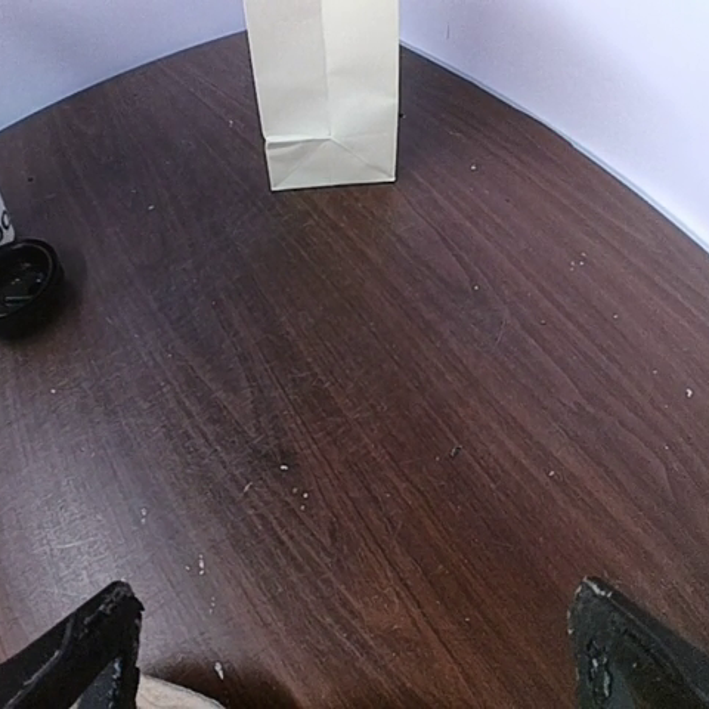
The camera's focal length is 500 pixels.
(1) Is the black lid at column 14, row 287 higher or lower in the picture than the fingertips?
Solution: In the picture, the black lid at column 14, row 287 appears higher than the fingertips.
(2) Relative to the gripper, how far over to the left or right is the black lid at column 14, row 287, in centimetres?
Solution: Should be 29 cm left.
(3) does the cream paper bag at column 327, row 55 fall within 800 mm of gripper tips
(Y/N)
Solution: Y
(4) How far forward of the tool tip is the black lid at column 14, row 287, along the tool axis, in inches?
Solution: About 11 in.
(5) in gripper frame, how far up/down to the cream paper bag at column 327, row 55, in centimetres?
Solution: You'd move 16 cm up.
